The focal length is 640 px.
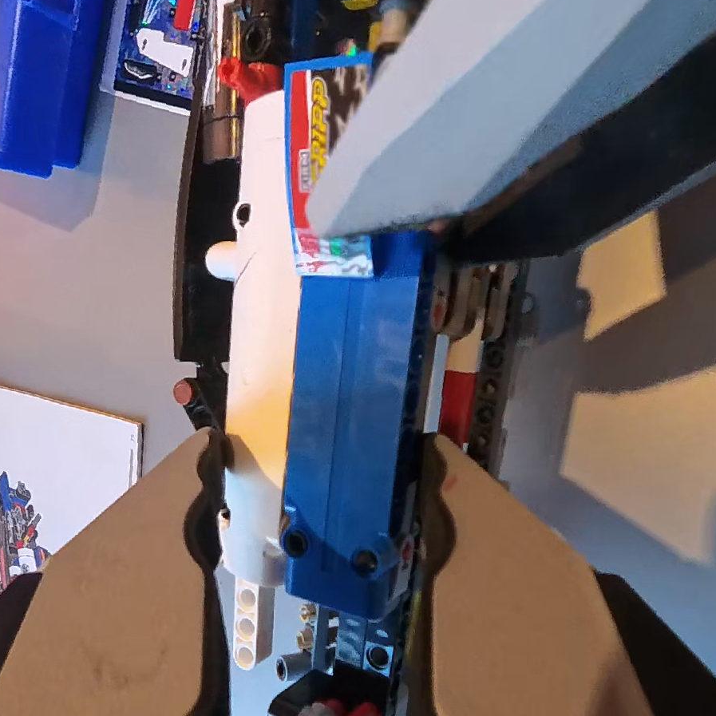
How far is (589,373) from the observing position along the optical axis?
0.703 ft

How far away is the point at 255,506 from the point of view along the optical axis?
0.434 ft

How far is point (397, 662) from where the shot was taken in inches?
5.72

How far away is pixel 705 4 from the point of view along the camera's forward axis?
0.072m

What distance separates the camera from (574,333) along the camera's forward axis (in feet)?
0.714

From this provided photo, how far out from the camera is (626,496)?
20.4 centimetres

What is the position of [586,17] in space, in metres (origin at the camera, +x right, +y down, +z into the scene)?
(0.021, -0.030, 0.071)

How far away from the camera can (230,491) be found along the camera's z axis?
136 millimetres

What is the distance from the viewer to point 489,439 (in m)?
0.184

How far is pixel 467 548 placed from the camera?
9.4 cm
